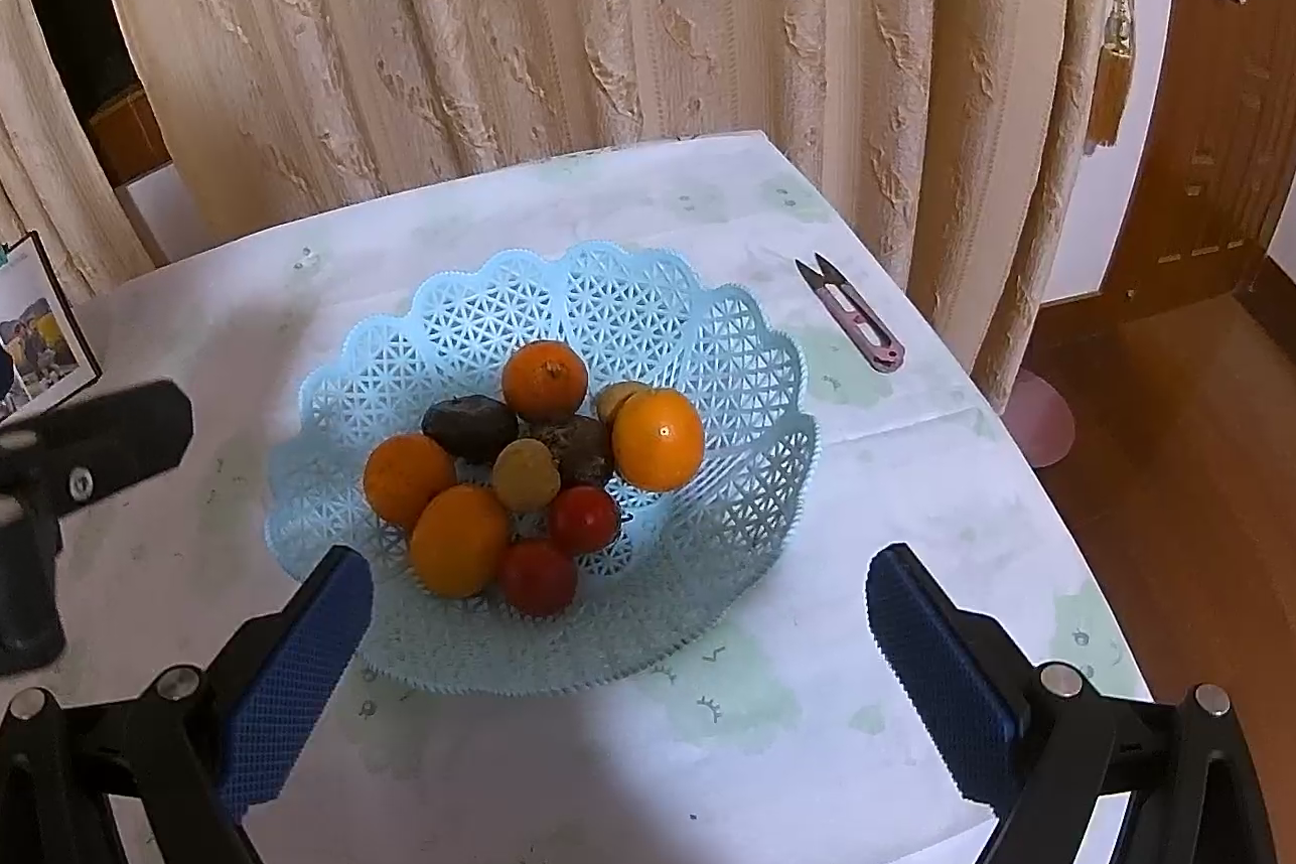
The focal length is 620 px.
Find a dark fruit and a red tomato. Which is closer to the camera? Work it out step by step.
Dark fruit: pixel (466, 425), depth ≈ 26.0 cm
Red tomato: pixel (583, 517), depth ≈ 22.4 cm
Depths: 22.4 < 26.0
Answer: red tomato
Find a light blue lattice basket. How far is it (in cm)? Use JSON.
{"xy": [633, 312], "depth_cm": 29.3}
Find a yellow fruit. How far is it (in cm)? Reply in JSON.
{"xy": [460, 535], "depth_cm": 21.6}
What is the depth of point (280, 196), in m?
0.67
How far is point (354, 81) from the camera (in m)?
0.60
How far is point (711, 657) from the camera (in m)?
0.20
